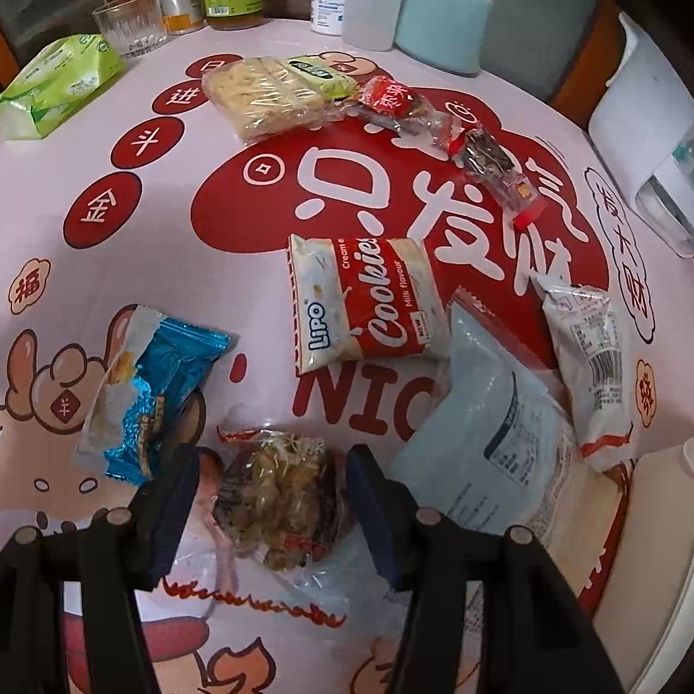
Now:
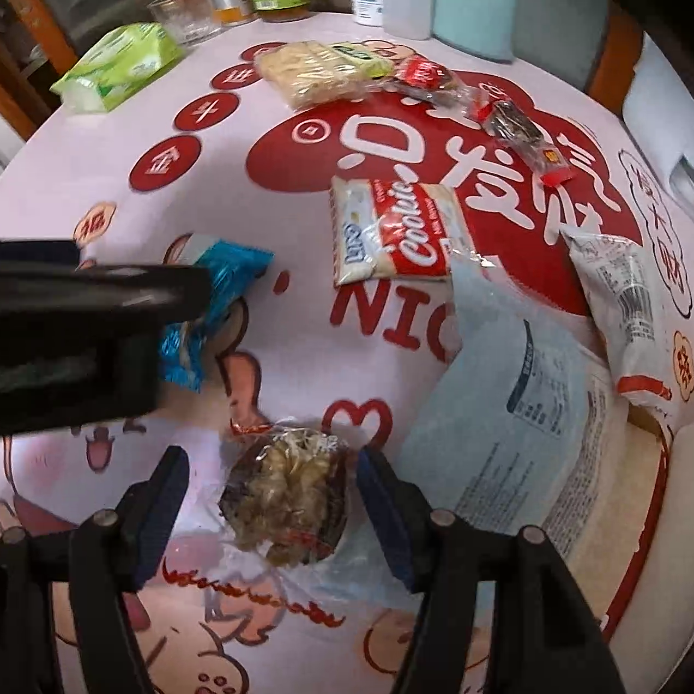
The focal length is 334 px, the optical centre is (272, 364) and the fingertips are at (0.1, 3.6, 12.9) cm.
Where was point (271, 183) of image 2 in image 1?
[220, 240]
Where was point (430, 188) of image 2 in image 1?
[399, 247]
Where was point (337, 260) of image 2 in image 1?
[299, 344]
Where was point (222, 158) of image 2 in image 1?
[165, 205]
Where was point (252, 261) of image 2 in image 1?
[206, 347]
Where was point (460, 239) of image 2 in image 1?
[431, 309]
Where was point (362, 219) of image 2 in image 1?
[327, 294]
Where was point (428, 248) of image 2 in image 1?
[398, 327]
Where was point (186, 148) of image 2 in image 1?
[124, 189]
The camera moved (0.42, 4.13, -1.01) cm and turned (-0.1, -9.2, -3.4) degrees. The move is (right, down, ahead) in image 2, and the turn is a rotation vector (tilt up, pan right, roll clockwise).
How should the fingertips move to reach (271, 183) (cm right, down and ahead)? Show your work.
Same point in image 1: (220, 240)
Lens distortion: too large to triangulate
Depth: about 17.9 cm
Right of the camera: about -0.1 cm
Down from the camera: about -10.8 cm
From the fingertips = (right, down, depth) - fingertips = (-0.1, -10.8, 17.9) - (0.1, 3.6, 12.9) = (-0.2, -14.4, 5.0) cm
Between the fingers? no
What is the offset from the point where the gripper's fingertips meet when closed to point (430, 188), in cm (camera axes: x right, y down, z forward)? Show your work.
Same point in image 1: (399, 247)
Lens distortion: too large to triangulate
Depth: about 15.0 cm
Right of the camera: about 8.7 cm
Down from the camera: about -9.7 cm
From the fingertips = (right, down, depth) - fingertips = (8.7, -9.7, 15.0) - (0.1, 3.6, 12.9) = (8.6, -13.3, 2.1) cm
Between the fingers? no
